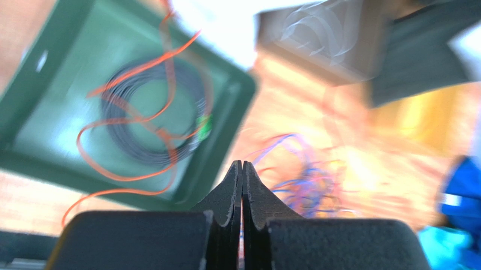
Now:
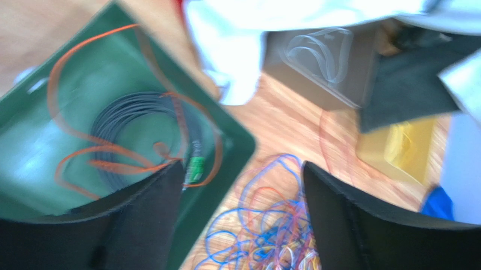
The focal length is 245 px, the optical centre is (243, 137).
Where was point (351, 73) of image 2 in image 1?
[358, 44]
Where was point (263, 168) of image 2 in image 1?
[265, 150]
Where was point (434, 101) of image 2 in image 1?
[446, 71]
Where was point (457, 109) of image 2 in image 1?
[469, 80]
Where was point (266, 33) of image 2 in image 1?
[257, 12]
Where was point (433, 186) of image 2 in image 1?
[460, 158]
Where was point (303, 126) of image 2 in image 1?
[306, 105]
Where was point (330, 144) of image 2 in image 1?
[337, 121]
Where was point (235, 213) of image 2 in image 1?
hidden
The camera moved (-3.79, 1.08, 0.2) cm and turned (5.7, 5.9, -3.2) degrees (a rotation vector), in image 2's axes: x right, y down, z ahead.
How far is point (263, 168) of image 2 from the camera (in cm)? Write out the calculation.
Same point in image 1: (265, 150)
Lens distortion: small
With the camera's turn undone = (265, 150) rotated by (-5.7, -5.9, 3.2) degrees = (238, 175)
Shift in x = 238 − 263 = -25 px
Pixels from centre = 238 − 243 = -5 px
Depth = (focal length × move right − pixels from centre × move ahead) / shift = (245 × (-3.79) − (-5) × 0.2) / (-25) = (-928.55 − (-1)) / (-25) = -927.55 / (-25) = 37.1 cm
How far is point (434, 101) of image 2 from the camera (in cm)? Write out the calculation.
Same point in image 1: (446, 71)
Lens distortion: small
With the camera's turn undone = (446, 71) rotated by (-5.7, -5.9, 3.2) degrees = (406, 110)
Shift in x = 406 − 434 = -28 px
Pixels from centre = 406 − 243 = 163 px
Depth = (focal length × move right − pixels from centre × move ahead) / shift = (245 × (-3.79) − 163 × 0.2) / (-28) = (-928.55 − 32.6) / (-28) = -961.15 / (-28) = 34.3 cm
